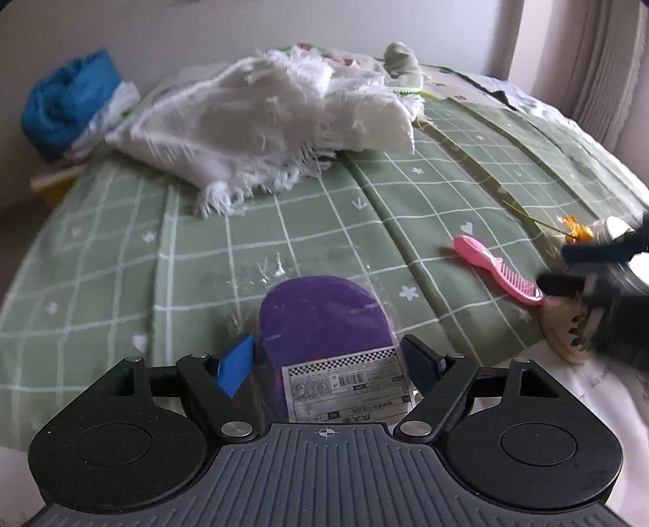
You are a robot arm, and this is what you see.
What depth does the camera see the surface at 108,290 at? I'd say 19.6 cm.
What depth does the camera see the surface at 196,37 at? I'd say 83.2 cm.
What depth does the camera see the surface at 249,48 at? I'd say 93.5 cm.
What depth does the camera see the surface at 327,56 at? I'd say 54.7 cm.
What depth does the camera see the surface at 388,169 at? I'd say 32.4 cm.
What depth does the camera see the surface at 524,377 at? I'd say 7.7 cm.
